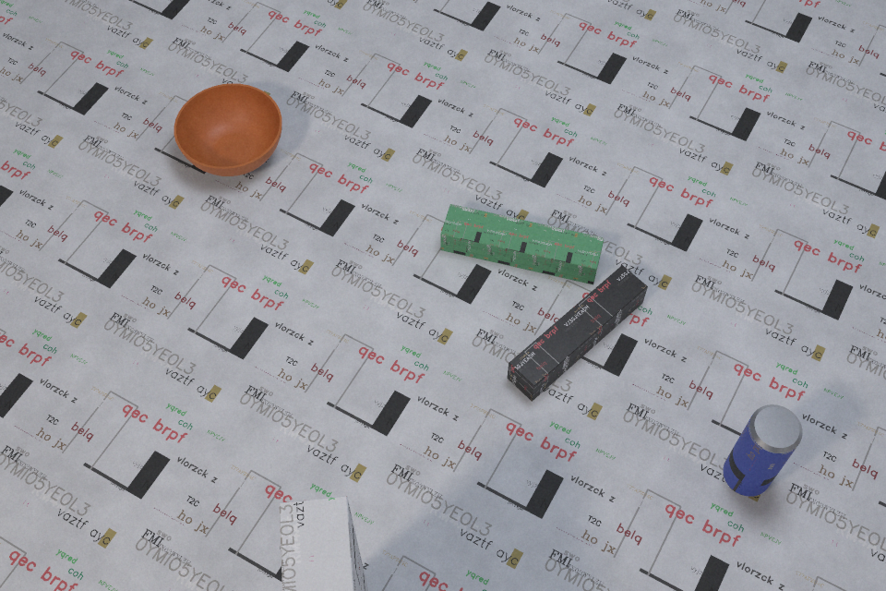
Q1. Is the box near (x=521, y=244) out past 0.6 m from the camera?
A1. Yes.

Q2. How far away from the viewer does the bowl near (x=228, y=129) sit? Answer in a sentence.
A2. The depth is 1.48 m.

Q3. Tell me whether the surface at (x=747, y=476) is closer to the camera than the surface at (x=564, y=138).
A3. Yes.

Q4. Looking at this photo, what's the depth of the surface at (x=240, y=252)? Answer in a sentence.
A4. It's 1.39 m away.

